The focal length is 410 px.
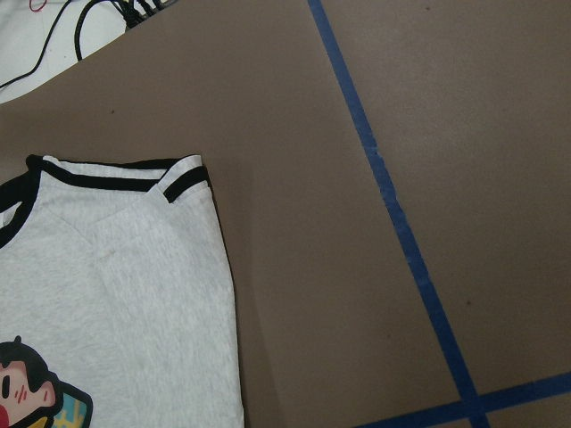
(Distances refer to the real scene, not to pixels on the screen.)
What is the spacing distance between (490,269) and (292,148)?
0.166 metres

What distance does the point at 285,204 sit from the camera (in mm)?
319

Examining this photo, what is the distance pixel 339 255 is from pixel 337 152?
7.9 centimetres

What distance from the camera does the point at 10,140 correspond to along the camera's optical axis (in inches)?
17.54

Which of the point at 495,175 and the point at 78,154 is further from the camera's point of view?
the point at 78,154

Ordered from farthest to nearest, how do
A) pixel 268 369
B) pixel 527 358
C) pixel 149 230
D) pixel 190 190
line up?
pixel 149 230 > pixel 190 190 > pixel 268 369 > pixel 527 358

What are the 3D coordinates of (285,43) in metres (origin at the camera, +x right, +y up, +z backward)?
(-0.001, 0.145, -0.352)

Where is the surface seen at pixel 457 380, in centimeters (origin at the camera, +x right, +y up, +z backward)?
(10.6, -10.4, -25.5)

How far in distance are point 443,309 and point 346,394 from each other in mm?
85

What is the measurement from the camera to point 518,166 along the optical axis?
10.59 inches

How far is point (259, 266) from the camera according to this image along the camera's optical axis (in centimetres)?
31.6

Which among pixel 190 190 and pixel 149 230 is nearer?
pixel 190 190

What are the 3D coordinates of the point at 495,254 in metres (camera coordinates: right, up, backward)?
(0.133, -0.027, -0.263)

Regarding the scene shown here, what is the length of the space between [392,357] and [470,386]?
0.049 m

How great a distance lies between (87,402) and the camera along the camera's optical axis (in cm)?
34.1

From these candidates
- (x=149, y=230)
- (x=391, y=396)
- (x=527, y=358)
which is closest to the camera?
(x=527, y=358)

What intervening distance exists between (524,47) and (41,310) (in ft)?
1.477

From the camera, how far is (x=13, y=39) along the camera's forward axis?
2.163 feet

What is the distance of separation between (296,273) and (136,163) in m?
0.185

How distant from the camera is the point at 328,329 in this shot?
28.8cm

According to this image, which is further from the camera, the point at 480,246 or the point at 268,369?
the point at 268,369

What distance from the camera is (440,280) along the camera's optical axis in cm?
27.0

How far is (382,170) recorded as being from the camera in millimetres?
299
